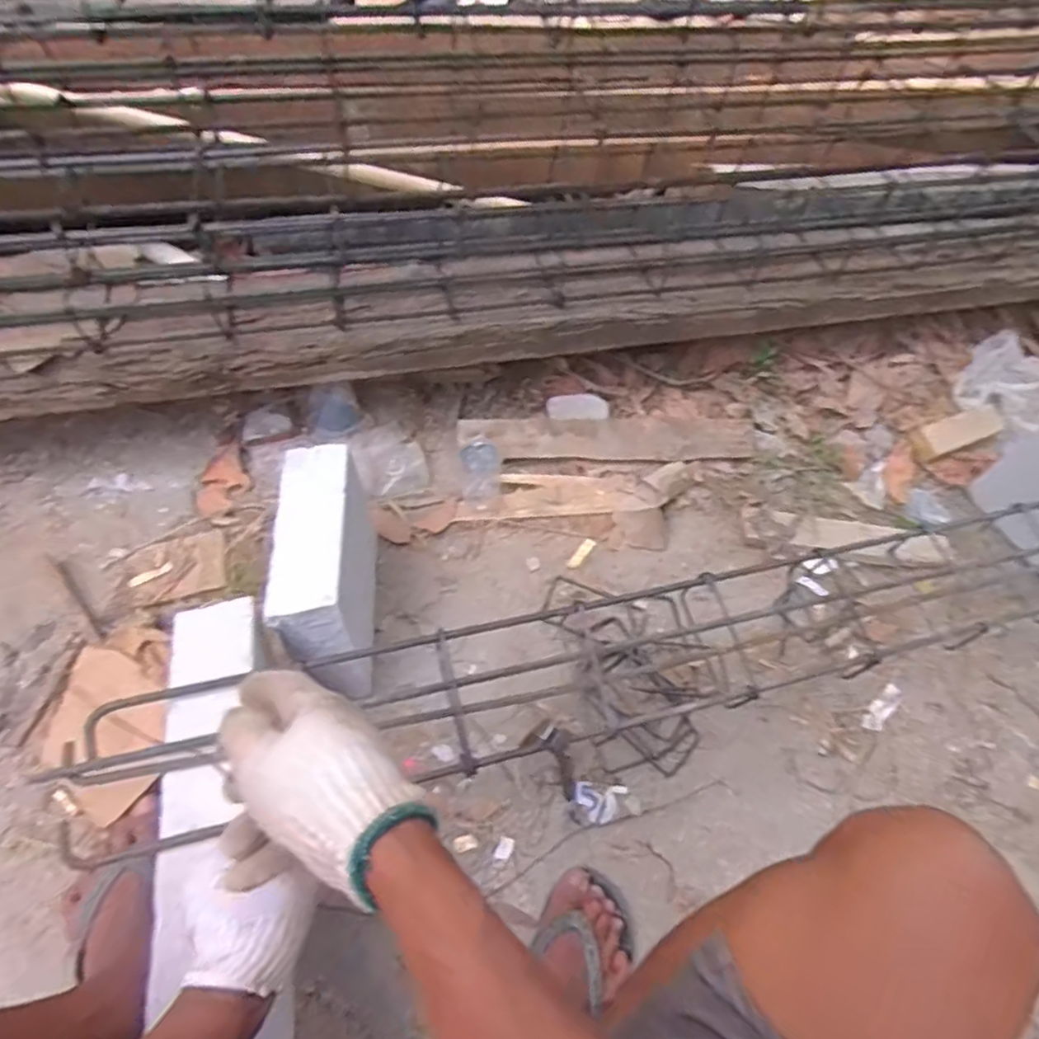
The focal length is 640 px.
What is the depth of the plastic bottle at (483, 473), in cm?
96.1
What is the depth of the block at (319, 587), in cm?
76.4
